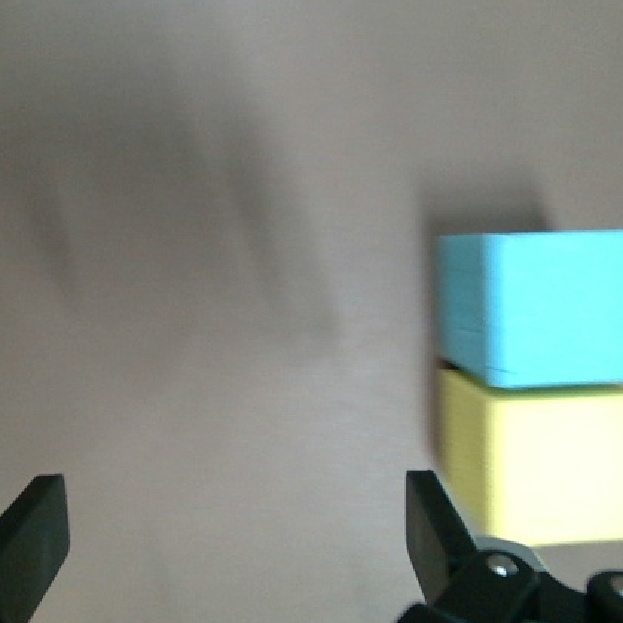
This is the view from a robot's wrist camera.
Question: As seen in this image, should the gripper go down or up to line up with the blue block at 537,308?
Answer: up

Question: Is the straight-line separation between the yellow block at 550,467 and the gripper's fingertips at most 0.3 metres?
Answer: Yes

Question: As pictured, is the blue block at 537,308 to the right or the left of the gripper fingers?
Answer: right

